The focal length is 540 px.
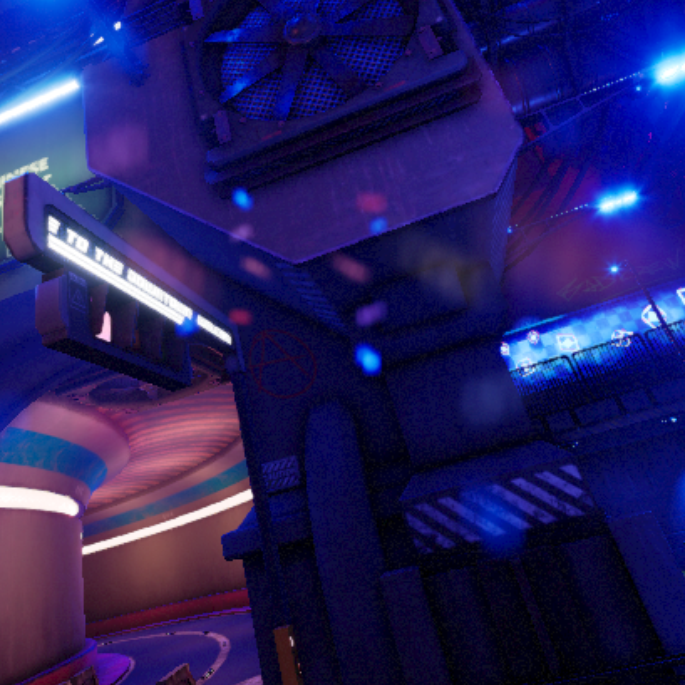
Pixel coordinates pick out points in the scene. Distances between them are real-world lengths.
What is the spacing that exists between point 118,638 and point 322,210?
52.6 metres

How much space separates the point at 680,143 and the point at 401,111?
788 inches

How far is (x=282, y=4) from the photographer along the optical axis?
8672mm

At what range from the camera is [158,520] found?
55.4 metres

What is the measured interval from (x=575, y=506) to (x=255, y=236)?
6507mm

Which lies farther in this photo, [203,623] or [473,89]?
[203,623]

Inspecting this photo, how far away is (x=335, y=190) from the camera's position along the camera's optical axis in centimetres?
828

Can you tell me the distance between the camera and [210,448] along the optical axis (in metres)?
43.8

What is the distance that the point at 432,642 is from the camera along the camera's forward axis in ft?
27.8

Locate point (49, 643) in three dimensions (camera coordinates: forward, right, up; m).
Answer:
(24.40, -12.90, -12.94)

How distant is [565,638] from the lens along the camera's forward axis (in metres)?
8.22

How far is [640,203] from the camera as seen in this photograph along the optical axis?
2630 centimetres

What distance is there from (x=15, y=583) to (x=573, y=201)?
31.6 metres

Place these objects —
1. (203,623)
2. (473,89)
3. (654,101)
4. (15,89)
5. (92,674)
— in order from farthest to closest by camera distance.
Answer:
1. (203,623)
2. (92,674)
3. (654,101)
4. (15,89)
5. (473,89)

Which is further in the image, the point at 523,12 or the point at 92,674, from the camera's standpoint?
the point at 92,674

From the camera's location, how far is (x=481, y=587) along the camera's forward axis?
8.64 metres

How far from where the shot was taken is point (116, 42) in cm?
902

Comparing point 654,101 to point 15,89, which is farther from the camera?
point 654,101

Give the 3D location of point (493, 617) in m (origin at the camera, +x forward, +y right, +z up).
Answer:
(8.53, 2.09, -3.83)

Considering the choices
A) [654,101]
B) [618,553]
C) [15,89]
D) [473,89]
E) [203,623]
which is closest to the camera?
[473,89]

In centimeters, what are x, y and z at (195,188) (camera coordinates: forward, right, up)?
(888, -259, 271)

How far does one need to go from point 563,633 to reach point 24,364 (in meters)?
17.4

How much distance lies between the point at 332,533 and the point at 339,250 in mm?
5387
